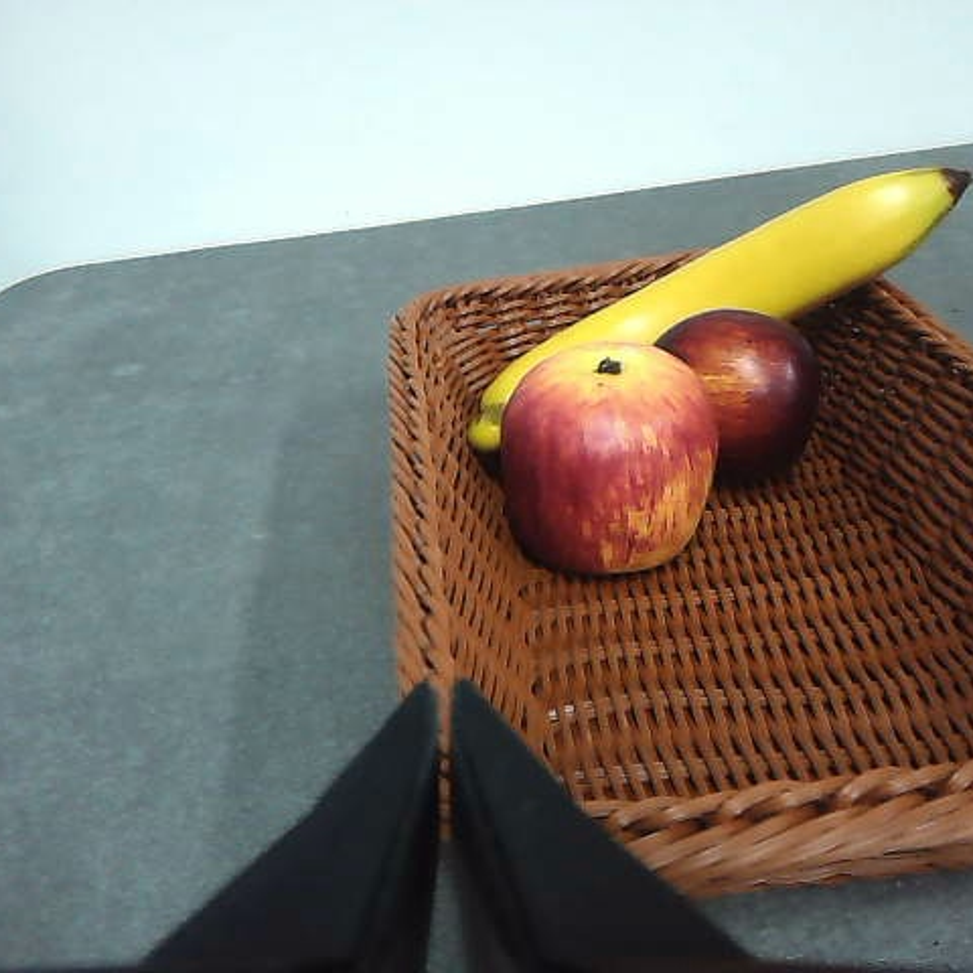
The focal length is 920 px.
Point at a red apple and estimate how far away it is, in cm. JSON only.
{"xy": [607, 426], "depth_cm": 27.1}
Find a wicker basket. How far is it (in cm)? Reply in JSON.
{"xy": [832, 694], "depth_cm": 25.5}
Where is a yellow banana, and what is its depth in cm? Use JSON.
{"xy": [838, 242], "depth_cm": 33.4}
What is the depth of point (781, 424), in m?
0.316
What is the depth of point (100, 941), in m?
0.226
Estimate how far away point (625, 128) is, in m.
0.666
